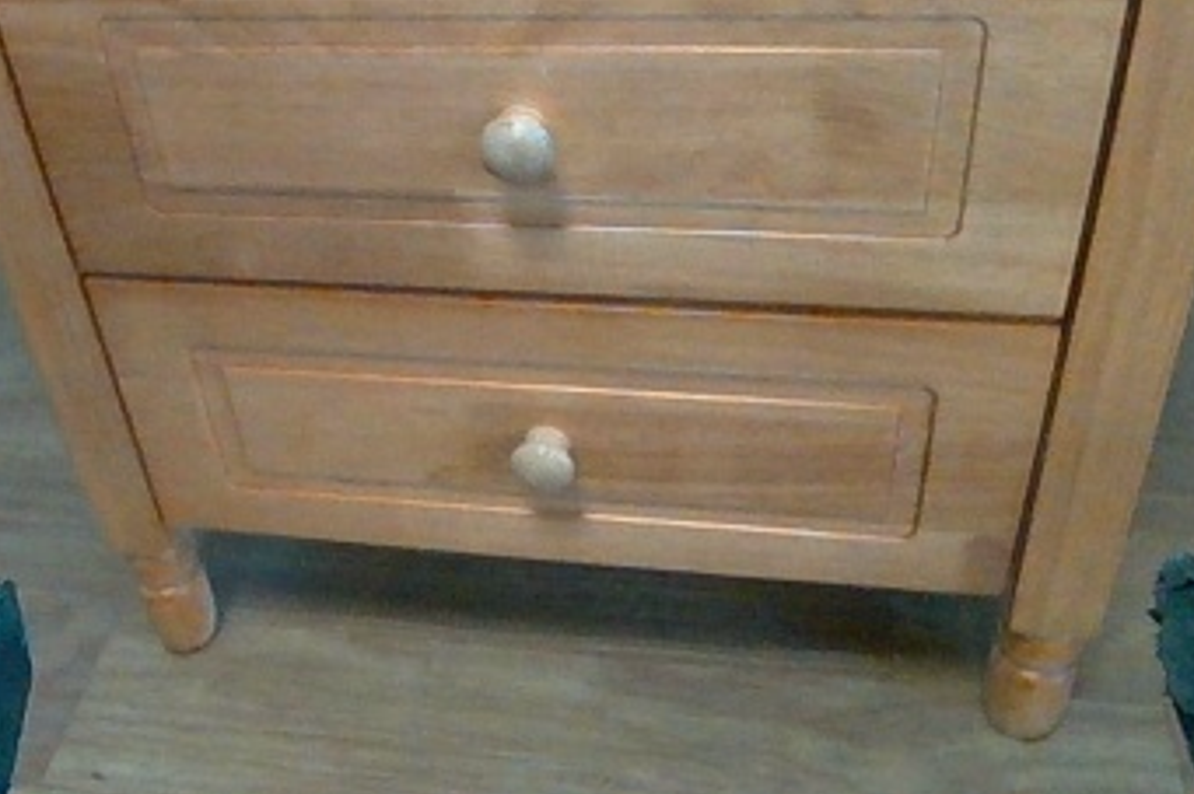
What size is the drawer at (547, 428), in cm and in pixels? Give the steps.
Actual span ≈ 37.4 cm
Edges: (127, 401), (1032, 461)
Span in pixels = √((1032 − 127)² + (461 − 401)²) = 907 px
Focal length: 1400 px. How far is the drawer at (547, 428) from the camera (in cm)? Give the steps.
Distance = focal length × actual span ÷ span in pixels = 1400 × 37.4 ÷ 907 = 57.7 cm
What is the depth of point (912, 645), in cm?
68.8
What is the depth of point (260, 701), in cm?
70.3
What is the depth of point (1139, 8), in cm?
40.9
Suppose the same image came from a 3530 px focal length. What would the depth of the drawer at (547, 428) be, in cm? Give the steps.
Distance = focal length × actual span ÷ span in pixels = 3530 × 37.4 ÷ 907 = 145.6 cm
